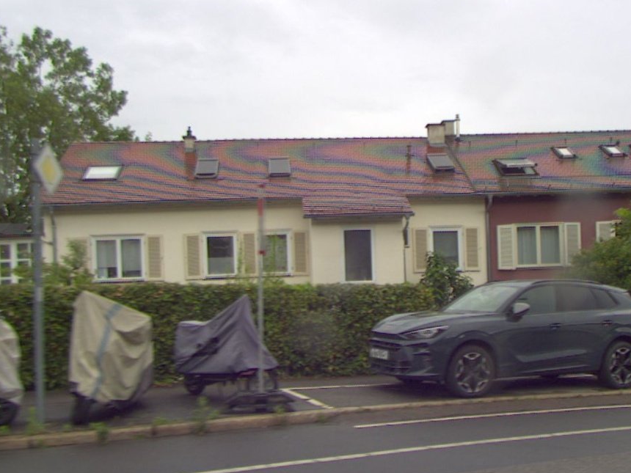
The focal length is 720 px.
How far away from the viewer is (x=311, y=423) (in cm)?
832

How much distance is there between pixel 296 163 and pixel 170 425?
19103 millimetres

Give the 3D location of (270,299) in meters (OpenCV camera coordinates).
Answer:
(-0.74, 1.00, 11.95)

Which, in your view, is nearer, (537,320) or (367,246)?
(537,320)

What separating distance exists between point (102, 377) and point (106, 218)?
53.8ft

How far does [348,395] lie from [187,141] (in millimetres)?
19739

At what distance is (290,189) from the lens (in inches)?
940

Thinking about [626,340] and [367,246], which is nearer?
[626,340]

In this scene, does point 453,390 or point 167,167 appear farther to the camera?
point 167,167

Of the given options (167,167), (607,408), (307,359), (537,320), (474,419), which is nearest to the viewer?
(474,419)

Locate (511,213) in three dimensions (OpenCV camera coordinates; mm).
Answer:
(6658, -738, 24375)

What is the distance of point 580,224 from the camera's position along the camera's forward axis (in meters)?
24.4

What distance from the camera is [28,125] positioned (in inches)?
1186

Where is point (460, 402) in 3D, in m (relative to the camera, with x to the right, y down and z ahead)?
(1.88, 2.06, 9.12)

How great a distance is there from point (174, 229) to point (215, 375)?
14.9m

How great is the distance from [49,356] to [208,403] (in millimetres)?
3061

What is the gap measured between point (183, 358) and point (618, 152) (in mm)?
21888

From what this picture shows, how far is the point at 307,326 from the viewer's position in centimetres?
1213

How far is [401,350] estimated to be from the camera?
9.68m

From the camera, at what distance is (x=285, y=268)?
78.3ft

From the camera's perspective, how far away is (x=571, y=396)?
974 cm

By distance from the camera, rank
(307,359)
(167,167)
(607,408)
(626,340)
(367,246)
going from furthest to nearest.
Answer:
(167,167)
(367,246)
(307,359)
(626,340)
(607,408)

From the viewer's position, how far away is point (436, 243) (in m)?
24.5
